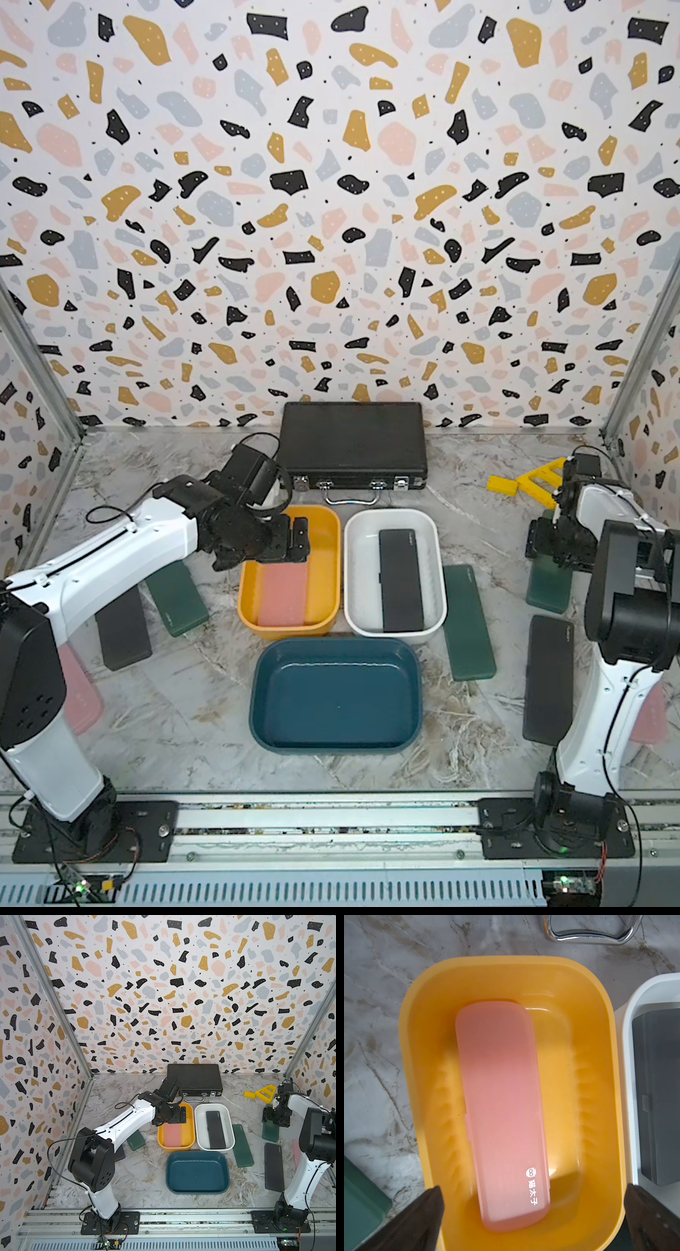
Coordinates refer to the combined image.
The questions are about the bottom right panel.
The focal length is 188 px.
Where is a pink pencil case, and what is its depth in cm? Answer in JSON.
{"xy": [504, 1113], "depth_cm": 18.4}
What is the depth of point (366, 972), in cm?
17.4
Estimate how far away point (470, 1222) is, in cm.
18.5
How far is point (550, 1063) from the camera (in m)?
0.212
